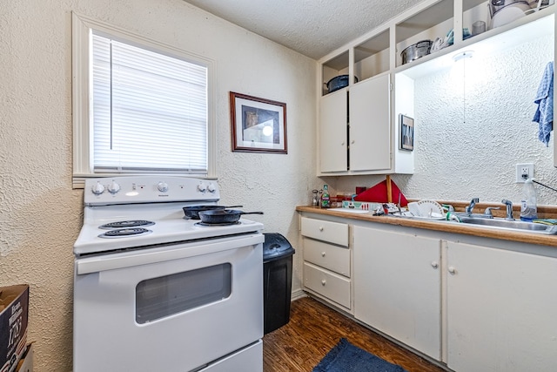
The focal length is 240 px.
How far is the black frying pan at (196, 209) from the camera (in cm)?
147.2
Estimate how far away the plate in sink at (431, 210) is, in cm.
170.3
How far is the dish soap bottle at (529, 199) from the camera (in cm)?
140.6
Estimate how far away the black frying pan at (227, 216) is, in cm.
118.6
